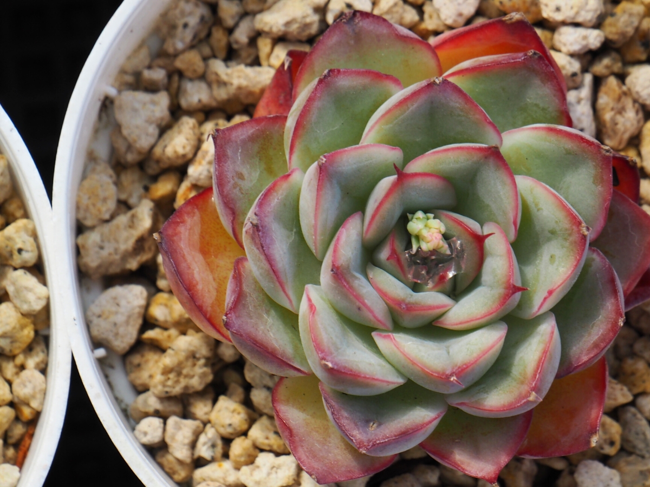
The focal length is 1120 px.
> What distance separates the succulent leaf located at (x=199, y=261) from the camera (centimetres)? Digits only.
14.4
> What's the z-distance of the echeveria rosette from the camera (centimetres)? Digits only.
13.9
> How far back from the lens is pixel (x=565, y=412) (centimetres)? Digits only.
15.0
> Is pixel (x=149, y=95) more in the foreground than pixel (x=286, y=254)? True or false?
False.
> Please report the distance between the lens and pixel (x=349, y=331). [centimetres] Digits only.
14.0
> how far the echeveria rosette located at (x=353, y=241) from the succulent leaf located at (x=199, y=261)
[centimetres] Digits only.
2.1
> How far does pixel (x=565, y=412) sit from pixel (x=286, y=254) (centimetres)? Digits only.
4.3
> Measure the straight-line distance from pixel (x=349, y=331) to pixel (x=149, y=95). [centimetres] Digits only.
5.3
